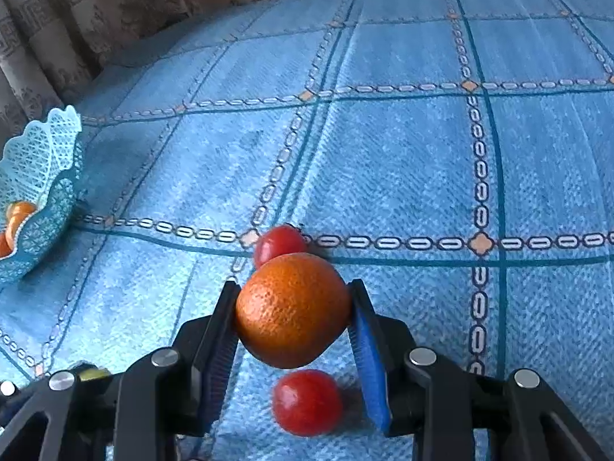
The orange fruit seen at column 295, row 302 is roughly 3.6 centimeters across.
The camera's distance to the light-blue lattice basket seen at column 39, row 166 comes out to 32.2 centimeters.
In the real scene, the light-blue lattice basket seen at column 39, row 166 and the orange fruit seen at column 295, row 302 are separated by 36.9 centimeters, point to point.
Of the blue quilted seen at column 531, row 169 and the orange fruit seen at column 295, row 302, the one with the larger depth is the blue quilted.
